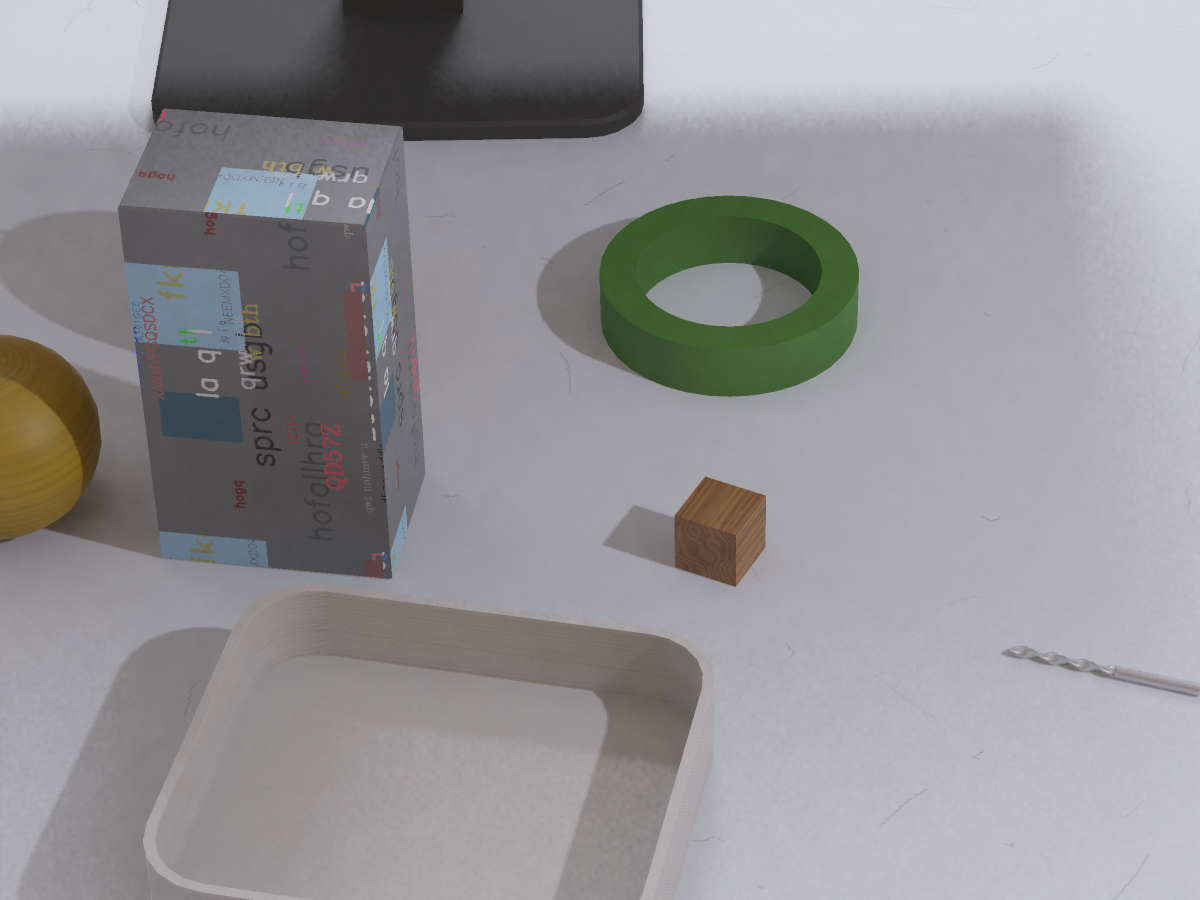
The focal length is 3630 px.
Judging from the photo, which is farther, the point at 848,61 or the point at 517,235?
the point at 848,61

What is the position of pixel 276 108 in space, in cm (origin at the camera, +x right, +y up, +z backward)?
(-14.3, 15.1, -161.0)

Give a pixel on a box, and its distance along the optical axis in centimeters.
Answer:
[276,340], 131.1 centimeters

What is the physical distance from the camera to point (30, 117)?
5.335ft

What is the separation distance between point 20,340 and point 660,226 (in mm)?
281

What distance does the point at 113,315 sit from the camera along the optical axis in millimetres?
1510

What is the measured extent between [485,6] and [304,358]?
40.0cm

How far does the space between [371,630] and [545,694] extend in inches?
2.68

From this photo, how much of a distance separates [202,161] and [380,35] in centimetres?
36.2

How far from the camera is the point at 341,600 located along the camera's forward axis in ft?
4.332

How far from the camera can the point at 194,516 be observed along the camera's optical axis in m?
1.372

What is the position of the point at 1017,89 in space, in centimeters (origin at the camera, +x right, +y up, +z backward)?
(18.7, 16.2, -162.7)

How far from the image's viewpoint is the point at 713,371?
1.452 m

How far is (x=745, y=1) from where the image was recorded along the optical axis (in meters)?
1.689

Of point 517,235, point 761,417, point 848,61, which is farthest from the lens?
point 848,61

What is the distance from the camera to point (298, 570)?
138.2cm

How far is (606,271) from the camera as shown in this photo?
4.876 ft

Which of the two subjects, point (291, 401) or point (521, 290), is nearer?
point (291, 401)
